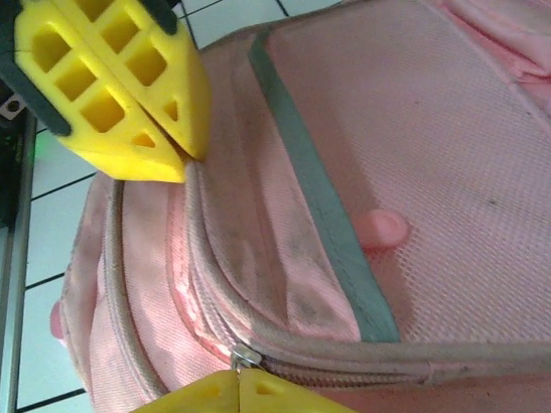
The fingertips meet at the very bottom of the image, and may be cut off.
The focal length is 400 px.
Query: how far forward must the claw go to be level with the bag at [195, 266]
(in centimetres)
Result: 2.9 centimetres.
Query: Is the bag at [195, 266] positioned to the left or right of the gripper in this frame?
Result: Left.
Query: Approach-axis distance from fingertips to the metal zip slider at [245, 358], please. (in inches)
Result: 0.5 inches.
